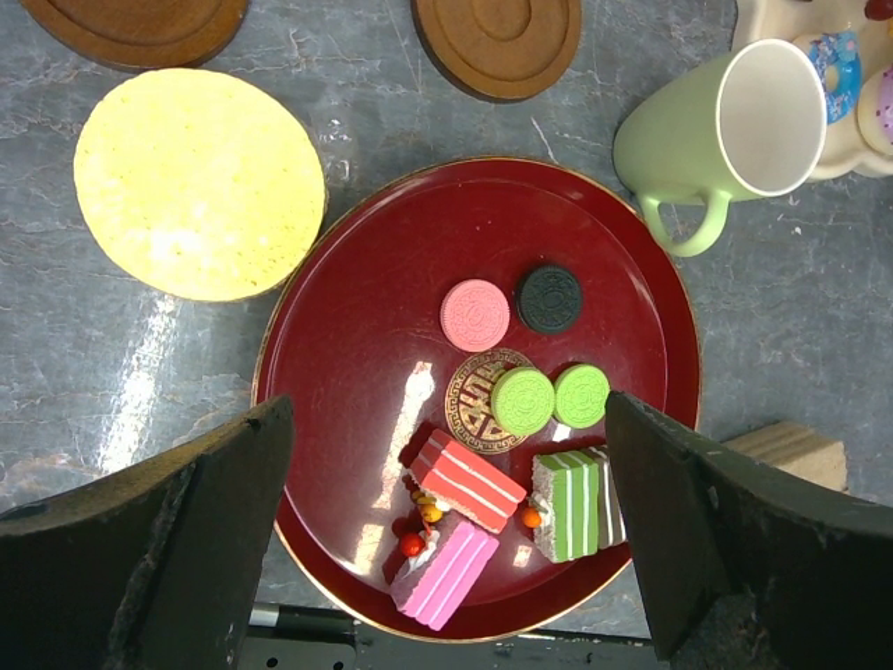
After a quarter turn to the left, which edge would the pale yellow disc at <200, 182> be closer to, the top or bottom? bottom
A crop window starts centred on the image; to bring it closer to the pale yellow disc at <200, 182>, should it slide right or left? left
